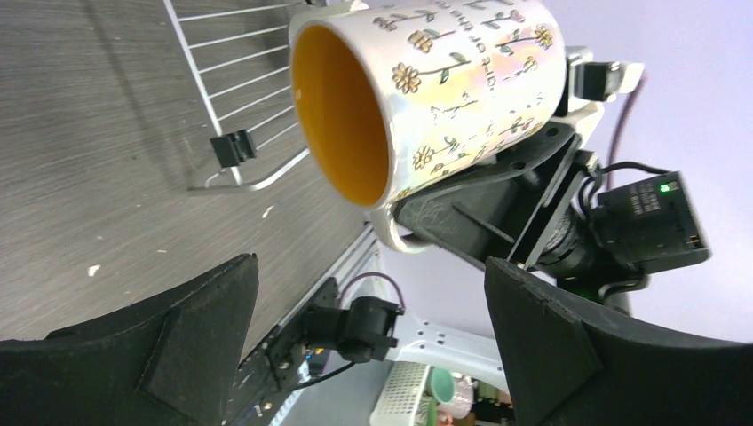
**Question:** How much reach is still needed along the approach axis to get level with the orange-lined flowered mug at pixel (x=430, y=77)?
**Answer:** The orange-lined flowered mug at pixel (x=430, y=77) is 5.3 cm ahead.

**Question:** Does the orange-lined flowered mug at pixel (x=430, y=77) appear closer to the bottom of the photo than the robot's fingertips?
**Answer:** No.

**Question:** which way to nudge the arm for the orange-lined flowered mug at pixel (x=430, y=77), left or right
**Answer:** Right, no doubt.

